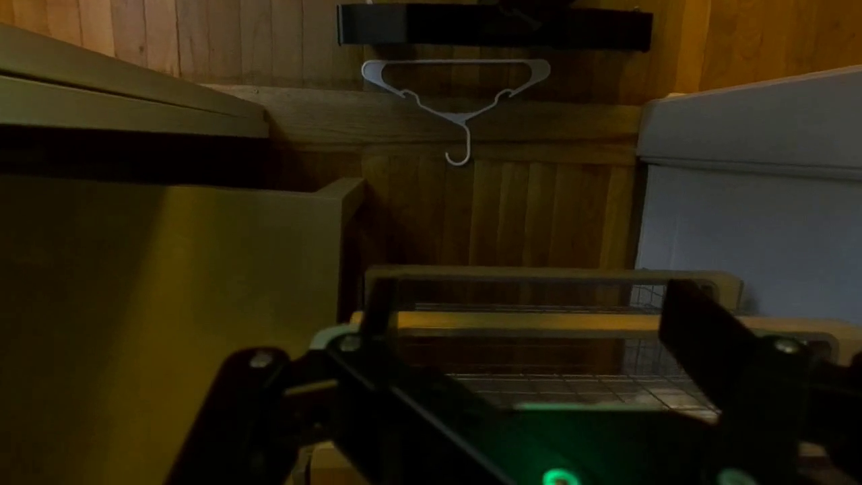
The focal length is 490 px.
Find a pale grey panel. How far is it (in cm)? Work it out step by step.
Position in the image: (748, 229)
Edge pixels: (748, 308), (759, 175)
Span in pixels = √((759 - 748)² + (308 - 175)²) = 133 px
True span ≈ 20.7 cm
Depth = focal length × true span / span in pixels = 490 × 20.7 / 133 = 76.3 cm
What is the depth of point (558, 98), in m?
1.028
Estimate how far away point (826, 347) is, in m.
0.567
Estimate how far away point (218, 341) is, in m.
0.727
